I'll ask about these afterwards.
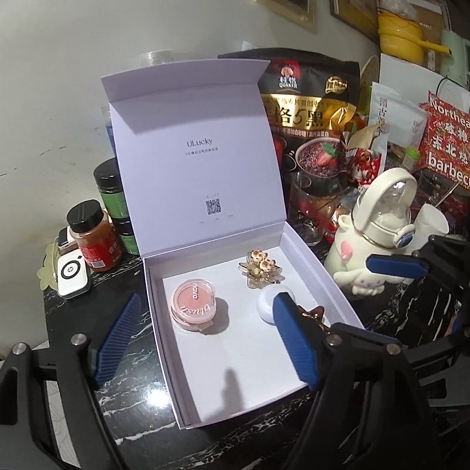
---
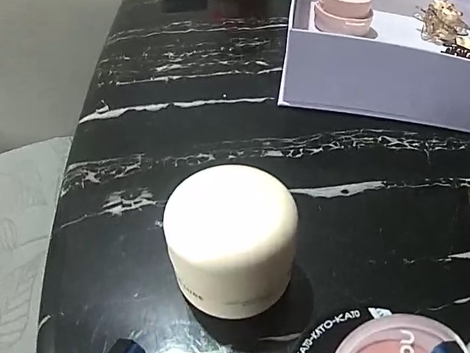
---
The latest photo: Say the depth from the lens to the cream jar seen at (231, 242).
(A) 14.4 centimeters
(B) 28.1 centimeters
(A) 14.4 centimeters

